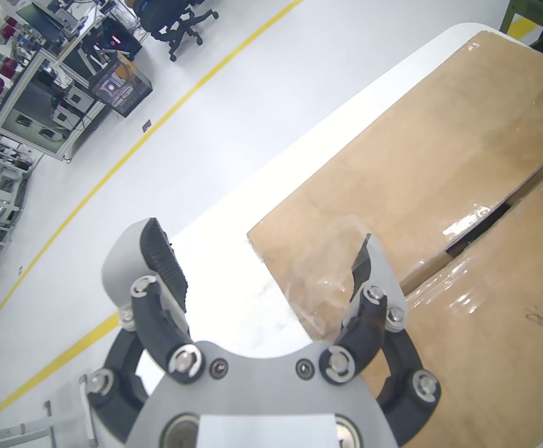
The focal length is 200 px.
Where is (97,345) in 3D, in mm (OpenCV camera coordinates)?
(-1231, 878, 1402)

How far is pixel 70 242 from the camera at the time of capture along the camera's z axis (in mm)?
1976

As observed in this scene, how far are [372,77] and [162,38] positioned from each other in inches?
85.52

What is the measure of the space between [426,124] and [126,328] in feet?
0.826

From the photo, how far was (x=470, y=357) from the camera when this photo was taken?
11.9 cm

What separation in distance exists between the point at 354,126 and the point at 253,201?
0.786 ft

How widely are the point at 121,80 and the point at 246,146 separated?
1796mm

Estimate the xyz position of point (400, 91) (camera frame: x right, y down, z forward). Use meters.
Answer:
(0.248, -0.246, 0.353)

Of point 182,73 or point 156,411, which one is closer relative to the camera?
point 156,411

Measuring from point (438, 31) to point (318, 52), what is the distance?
0.685m

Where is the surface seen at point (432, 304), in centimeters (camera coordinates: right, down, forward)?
(11.8, 5.5, 13.6)

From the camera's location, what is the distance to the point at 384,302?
82mm

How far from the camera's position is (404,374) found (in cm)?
6.9

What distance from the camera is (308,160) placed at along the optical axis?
396 millimetres

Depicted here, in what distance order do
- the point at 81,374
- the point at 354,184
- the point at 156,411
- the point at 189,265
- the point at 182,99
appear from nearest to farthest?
the point at 156,411, the point at 354,184, the point at 189,265, the point at 81,374, the point at 182,99

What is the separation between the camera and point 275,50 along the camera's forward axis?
57.99 inches

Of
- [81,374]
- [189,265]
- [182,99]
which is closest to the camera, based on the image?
[189,265]

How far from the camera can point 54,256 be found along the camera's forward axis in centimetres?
205.3

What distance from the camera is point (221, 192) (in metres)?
1.311

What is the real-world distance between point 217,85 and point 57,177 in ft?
9.015

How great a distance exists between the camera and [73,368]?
4.756ft

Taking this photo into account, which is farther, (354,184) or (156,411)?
(354,184)

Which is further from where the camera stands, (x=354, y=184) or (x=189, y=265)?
(x=189, y=265)
